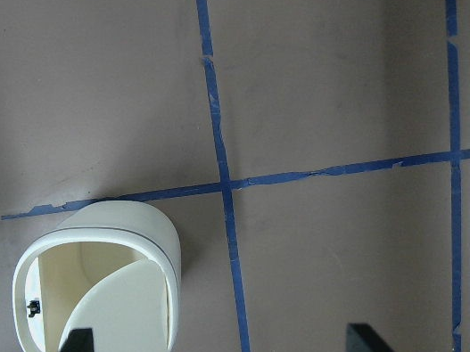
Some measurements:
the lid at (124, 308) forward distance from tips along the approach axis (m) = 0.116
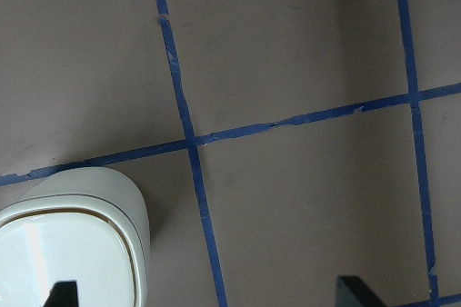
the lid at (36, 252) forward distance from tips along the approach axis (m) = 0.155
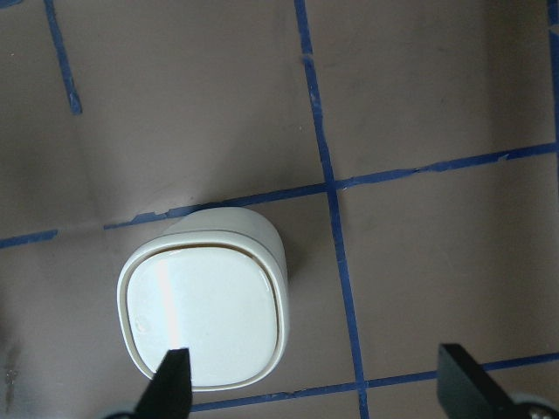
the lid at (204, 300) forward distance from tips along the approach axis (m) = 0.143
